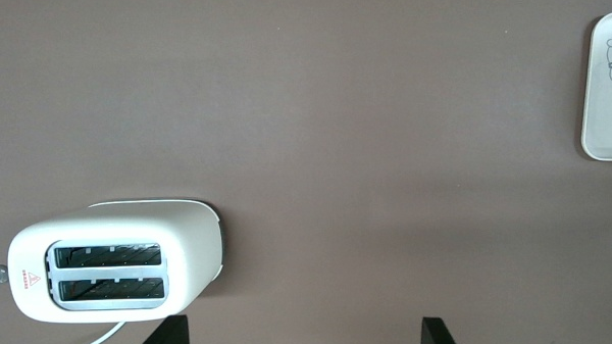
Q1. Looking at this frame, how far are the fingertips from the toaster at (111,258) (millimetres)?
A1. 429

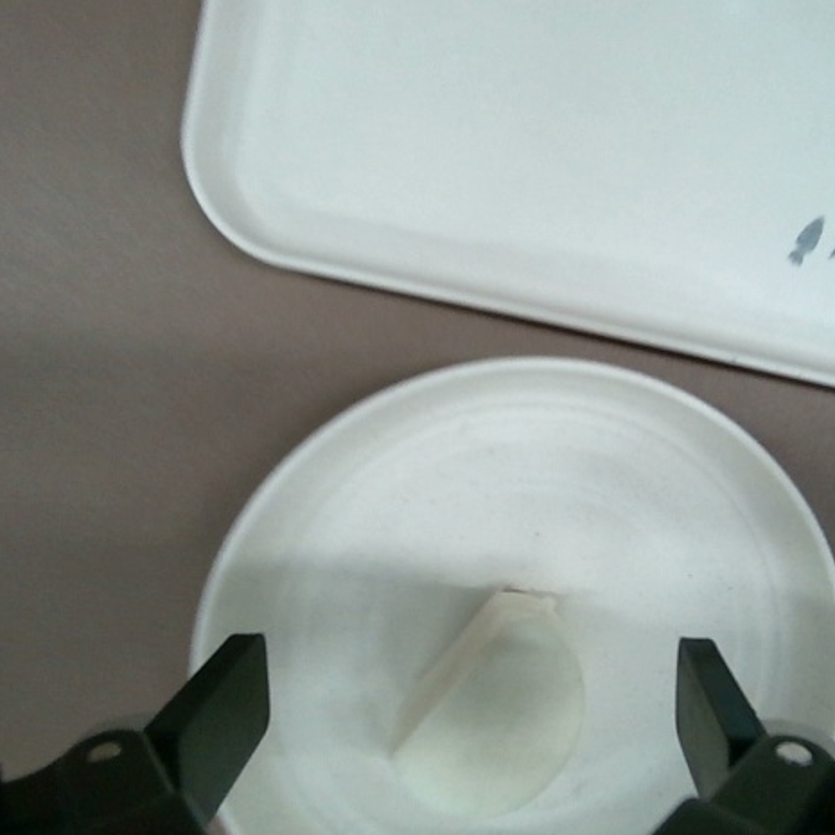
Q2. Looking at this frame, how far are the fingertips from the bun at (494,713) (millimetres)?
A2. 51

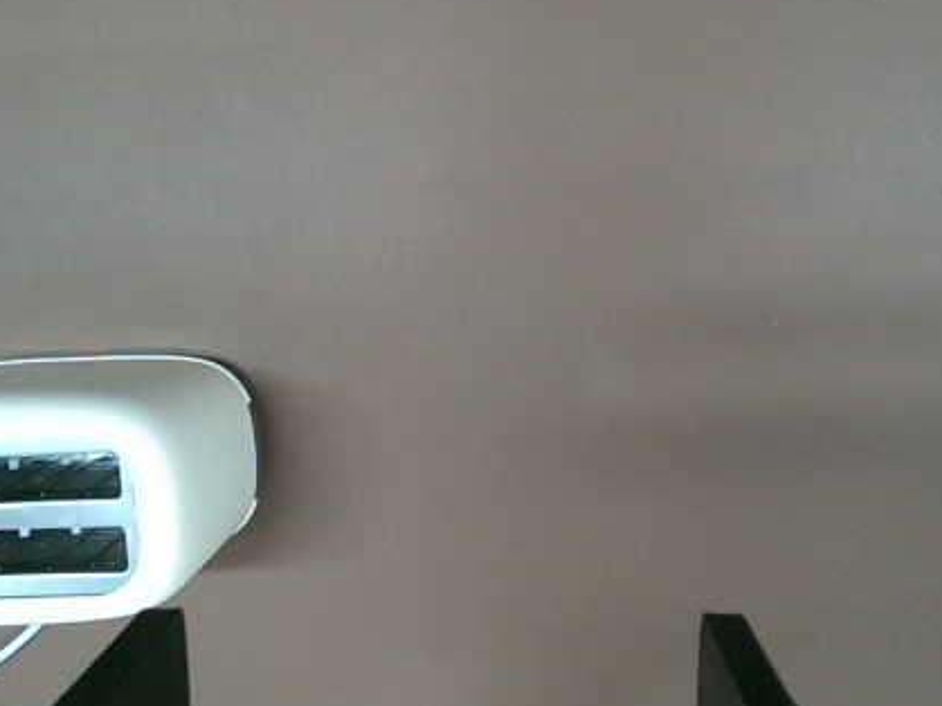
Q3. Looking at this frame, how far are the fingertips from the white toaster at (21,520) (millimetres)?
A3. 410

